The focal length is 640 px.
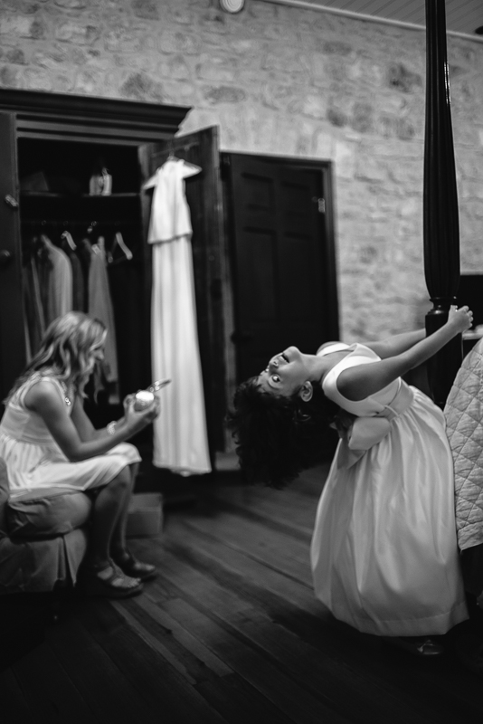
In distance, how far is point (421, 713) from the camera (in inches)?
60.3

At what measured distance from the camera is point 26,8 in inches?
161

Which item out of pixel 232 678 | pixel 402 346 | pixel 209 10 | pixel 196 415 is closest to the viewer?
pixel 232 678

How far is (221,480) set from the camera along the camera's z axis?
14.3 feet

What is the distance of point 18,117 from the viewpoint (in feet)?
11.5

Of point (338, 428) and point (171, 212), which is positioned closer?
point (338, 428)

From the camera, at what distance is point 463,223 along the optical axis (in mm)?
5816

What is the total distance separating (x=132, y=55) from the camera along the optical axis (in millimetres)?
4395

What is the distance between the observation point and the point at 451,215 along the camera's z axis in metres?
1.91

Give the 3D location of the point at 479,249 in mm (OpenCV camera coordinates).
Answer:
(2186, -1033, 5828)

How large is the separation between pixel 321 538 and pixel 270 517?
1.30 meters

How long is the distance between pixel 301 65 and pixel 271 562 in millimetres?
3928

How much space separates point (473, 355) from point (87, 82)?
354 centimetres

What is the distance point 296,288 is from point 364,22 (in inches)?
93.4

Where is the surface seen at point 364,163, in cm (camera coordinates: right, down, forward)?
(102, -164, 526)

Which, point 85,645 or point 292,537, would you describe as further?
point 292,537

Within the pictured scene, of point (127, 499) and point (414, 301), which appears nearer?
point (127, 499)

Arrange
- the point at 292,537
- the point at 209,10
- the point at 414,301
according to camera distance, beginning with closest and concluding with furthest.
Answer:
the point at 292,537
the point at 209,10
the point at 414,301

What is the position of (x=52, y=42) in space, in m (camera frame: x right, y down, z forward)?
(-1.24, -2.10, 4.16)

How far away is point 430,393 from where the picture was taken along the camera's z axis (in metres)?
2.09

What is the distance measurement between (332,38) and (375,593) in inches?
183

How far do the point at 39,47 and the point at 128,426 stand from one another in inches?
116

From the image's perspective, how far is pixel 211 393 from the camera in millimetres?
3705
